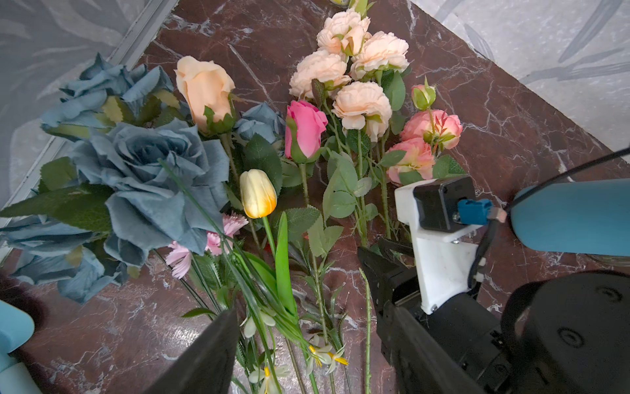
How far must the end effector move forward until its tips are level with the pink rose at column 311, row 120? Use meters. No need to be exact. About 0.16 m.
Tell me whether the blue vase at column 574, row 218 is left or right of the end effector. Right.
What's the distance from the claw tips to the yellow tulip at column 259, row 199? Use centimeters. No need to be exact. About 13 cm.
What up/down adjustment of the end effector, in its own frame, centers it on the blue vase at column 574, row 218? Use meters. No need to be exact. Down 0.07 m.
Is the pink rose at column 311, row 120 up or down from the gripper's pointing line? Up.
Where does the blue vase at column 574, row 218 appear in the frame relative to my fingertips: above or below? Above.
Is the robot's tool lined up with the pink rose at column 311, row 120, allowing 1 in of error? No.
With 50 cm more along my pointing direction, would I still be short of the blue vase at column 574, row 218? No.
